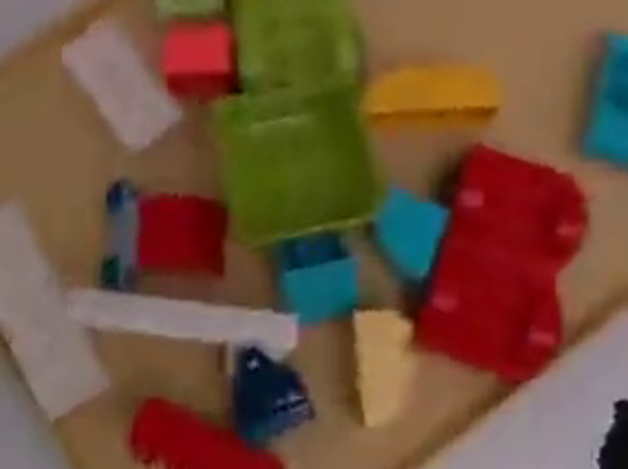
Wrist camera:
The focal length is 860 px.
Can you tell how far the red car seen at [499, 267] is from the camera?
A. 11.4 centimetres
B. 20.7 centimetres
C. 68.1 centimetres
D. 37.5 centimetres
D. 37.5 centimetres
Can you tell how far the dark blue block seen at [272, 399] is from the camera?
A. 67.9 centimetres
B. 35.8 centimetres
B. 35.8 centimetres
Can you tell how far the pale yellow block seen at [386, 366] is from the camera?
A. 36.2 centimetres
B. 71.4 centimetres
A. 36.2 centimetres
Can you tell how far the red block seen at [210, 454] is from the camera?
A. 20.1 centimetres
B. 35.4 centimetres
B. 35.4 centimetres
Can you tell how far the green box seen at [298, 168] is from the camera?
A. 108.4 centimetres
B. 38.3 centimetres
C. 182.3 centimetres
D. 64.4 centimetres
B. 38.3 centimetres
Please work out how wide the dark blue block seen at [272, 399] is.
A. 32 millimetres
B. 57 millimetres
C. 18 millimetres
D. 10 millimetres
A. 32 millimetres
